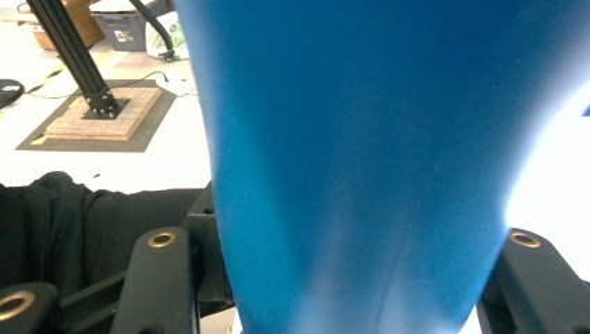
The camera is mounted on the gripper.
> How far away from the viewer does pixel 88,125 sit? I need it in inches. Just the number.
60.1
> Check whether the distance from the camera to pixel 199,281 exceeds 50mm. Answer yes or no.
yes
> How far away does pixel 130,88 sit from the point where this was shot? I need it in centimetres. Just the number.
177.3
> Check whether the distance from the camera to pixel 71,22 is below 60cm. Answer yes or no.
no
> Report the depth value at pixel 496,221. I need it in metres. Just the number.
0.053
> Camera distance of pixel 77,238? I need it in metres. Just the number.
0.330
